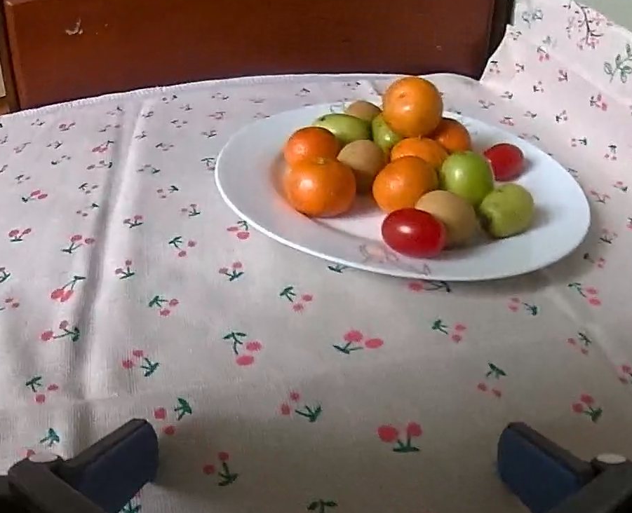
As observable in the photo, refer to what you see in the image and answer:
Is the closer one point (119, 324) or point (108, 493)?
point (108, 493)

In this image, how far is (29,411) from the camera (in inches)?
6.14

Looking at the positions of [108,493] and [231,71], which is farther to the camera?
[231,71]

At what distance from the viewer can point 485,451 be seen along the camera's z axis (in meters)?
0.15

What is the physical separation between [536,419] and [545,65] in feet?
1.12

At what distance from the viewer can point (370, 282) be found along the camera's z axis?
0.22 metres

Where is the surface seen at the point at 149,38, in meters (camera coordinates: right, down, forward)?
(-0.138, -0.183, 0.394)

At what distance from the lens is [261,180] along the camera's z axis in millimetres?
273

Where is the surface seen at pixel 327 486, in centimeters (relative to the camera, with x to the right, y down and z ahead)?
(0.3, 6.6, 13.9)

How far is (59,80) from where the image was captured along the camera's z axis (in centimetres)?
39.1

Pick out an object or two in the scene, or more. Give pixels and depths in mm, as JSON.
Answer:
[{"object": "white plate", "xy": [544, 253], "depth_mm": 219}, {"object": "cherry-print tablecloth", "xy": [263, 324], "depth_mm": 199}]

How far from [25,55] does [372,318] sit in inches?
14.73

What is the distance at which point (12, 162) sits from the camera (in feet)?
1.07

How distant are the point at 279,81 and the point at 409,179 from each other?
0.23 meters

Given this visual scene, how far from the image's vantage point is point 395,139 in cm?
29.0

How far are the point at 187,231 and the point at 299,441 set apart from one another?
131 mm

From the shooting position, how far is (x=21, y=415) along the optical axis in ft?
0.51

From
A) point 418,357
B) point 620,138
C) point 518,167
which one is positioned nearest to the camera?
point 418,357
